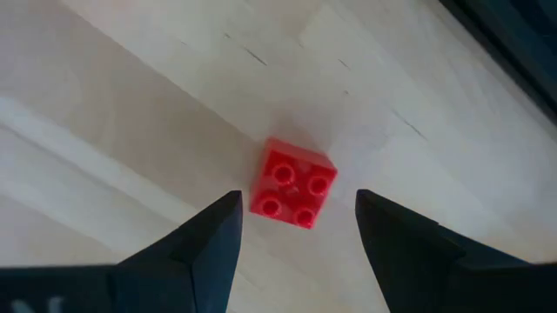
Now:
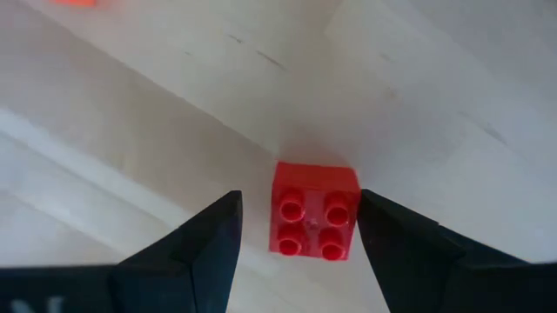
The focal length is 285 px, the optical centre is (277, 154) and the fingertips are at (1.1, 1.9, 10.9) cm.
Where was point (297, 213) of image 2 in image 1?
[286, 177]
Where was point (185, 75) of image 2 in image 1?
[179, 62]
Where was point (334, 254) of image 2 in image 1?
[307, 219]
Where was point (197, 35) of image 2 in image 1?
[192, 27]
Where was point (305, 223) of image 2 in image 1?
[288, 190]
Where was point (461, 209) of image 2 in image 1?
[400, 187]
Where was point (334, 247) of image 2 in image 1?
[308, 213]
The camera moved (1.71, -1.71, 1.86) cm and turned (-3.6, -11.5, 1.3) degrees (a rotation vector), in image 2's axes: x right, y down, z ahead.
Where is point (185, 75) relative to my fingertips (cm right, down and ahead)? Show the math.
Same point in image 1: (179, 62)
Lens distortion: small
Without the rotation = (179, 62) rotated by (3.6, 11.5, -1.3) degrees = (236, 48)
Disparity in x = 236 - 185 = 51 px
Pixels from centre = 236 - 277 = -41 px
Depth = (focal length * move right - pixels from centre * move ahead) / disparity = (285 * 1.71 - (-41) * 1.86) / 51 = (487.35 - (-76.26)) / 51 = 563.61 / 51 = 11.1 cm
Right of the camera = (x - centre x) * depth / focal length = (185 - 277) * 11.1 / 285 = -3.6 cm
Down from the camera = (y - centre y) * depth / focal length = (75 - 154) * 11.1 / 285 = -3.1 cm
Offset = (right, down, depth) - fingertips = (-3.6, -3.1, 11.1) - (1.1, 1.9, 10.9) = (-4.7, -5.0, 0.2) cm
Between the fingers? no
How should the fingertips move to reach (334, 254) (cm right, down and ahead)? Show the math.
Same point in image 1: (307, 219)
Lens distortion: small
Without the rotation = (307, 219) rotated by (3.6, 11.5, -1.3) degrees = (367, 201)
Disparity in y = 201 - 254 = -53 px
Pixels from centre = 201 - 154 = 47 px
Depth = (focal length * move down - pixels from centre * move ahead) / disparity = (285 * (-1.71) - 47 * 1.86) / (-53) = (-487.35 - 87.42) / (-53) = -574.77 / (-53) = 10.8 cm
Right of the camera = (x - centre x) * depth / focal length = (334 - 277) * 10.8 / 285 = 2.2 cm
Down from the camera = (y - centre y) * depth / focal length = (254 - 154) * 10.8 / 285 = 3.8 cm
Offset = (right, down, depth) - fingertips = (2.2, 3.8, 10.8) - (1.1, 1.9, 10.9) = (1.1, 1.9, -0.1) cm
Between the fingers? maybe
